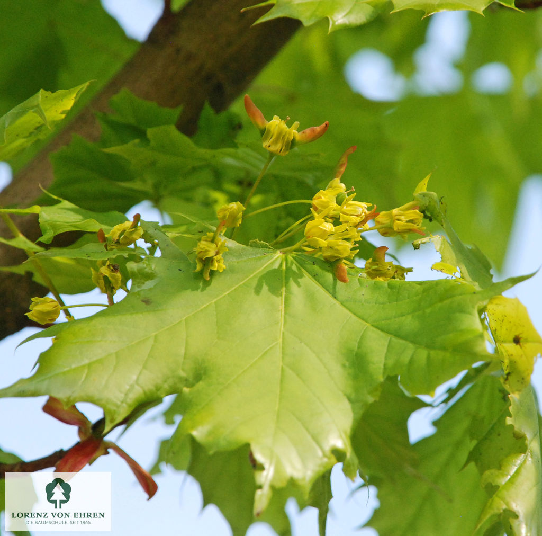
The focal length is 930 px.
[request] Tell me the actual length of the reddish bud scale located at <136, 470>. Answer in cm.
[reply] 2cm
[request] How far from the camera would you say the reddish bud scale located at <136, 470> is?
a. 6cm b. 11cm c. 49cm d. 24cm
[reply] d
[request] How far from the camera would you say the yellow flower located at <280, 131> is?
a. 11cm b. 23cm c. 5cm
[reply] b
